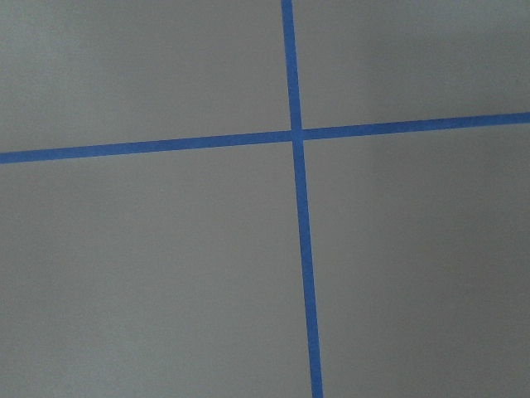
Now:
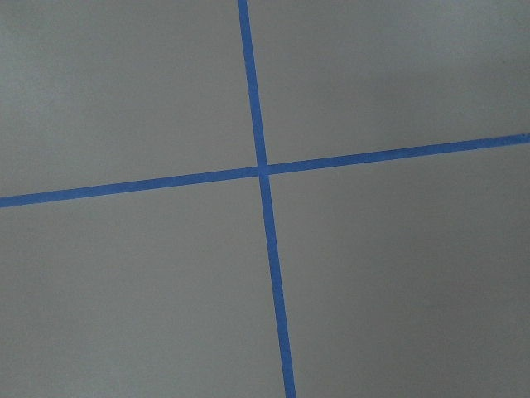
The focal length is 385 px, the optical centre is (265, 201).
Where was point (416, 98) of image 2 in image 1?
[470, 62]
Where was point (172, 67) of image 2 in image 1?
[201, 15]
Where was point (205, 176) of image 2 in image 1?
[233, 138]
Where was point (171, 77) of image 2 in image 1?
[200, 26]
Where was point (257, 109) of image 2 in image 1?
[294, 67]
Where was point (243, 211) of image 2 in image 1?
[273, 179]
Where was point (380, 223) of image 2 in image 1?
[423, 199]
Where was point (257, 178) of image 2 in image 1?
[290, 143]
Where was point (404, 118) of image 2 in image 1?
[456, 84]
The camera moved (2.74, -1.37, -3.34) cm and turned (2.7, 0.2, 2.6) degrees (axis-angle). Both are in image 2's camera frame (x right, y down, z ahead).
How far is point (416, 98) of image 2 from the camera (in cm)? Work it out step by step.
Match in image 1: (470, 62)
Lens distortion: small
Without the rotation = (470, 62) rotated by (-2.7, -0.2, -2.6) degrees = (459, 74)
Parallax in x = 459 - 416 = 43 px
Pixels from centre = 459 - 265 = 194 px
Depth = (focal length × move right - pixels from centre × move ahead) / parallax = (385 × 2.74 - 194 × (-3.34)) / 43 = (1054.9 - (-647.96)) / 43 = 1702.86 / 43 = 39.6 cm
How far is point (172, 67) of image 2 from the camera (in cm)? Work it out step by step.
Match in image 1: (201, 15)
Lens distortion: small
Without the rotation = (201, 15) rotated by (-2.7, -0.2, -2.6) degrees = (193, 40)
Parallax in y = 40 - 67 = -27 px
Pixels from centre = 40 - 201 = -161 px
Depth = (focal length × move down - pixels from centre × move ahead) / parallax = (385 × (-1.37) - (-161) × (-3.34)) / (-27) = (-527.45 - 537.74) / (-27) = -1065.19 / (-27) = 39.5 cm
